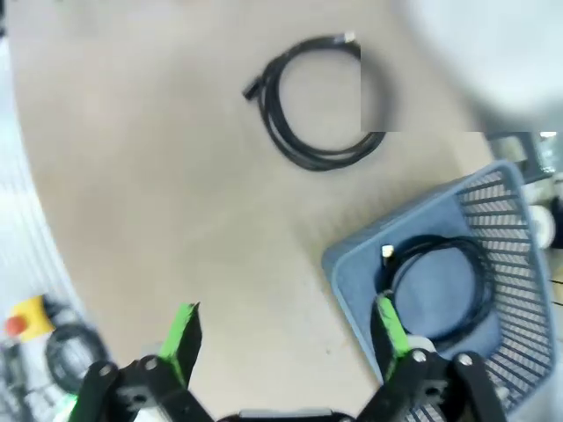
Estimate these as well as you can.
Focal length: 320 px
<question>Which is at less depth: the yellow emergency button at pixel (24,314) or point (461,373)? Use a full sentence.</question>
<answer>Between the yellow emergency button at pixel (24,314) and point (461,373), the one more in the foreground is point (461,373).</answer>
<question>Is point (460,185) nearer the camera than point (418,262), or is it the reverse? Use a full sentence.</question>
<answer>From the camera's viewpoint, the closer of point (460,185) and point (418,262) is point (460,185).</answer>
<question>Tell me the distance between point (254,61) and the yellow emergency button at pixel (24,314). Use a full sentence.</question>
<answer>From point (254,61) to the yellow emergency button at pixel (24,314) it is 58.4 centimetres.</answer>
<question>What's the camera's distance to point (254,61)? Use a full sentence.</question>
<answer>The range from the camera to point (254,61) is 36.9 centimetres.</answer>
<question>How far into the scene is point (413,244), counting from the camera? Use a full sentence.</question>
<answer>The range from the camera to point (413,244) is 37.7 centimetres.</answer>
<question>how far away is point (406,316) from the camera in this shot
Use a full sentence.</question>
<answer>In camera coordinates, point (406,316) has a depth of 37.8 centimetres.</answer>
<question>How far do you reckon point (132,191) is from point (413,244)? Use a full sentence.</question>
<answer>The distance separating point (132,191) and point (413,244) is roughly 35.7 centimetres.</answer>
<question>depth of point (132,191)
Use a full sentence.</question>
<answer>The photo places point (132,191) at a depth of 36.4 centimetres.</answer>
